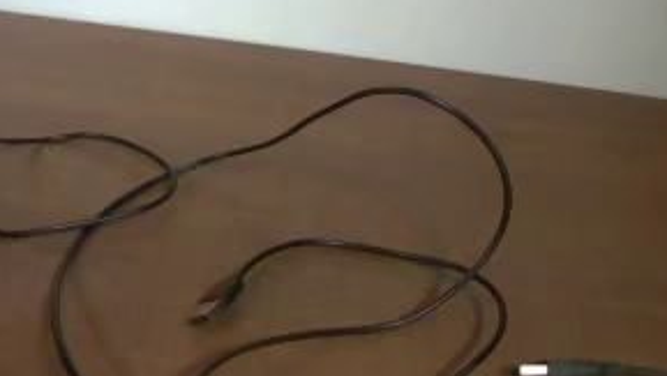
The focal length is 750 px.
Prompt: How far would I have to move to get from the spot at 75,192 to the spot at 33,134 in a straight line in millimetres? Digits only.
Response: 68

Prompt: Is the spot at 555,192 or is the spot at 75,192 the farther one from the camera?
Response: spot at 555,192

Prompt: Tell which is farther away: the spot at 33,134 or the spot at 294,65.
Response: spot at 294,65

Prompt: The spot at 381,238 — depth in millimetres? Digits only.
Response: 415

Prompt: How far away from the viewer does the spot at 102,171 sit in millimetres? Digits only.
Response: 437

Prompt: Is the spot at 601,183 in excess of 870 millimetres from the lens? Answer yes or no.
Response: No

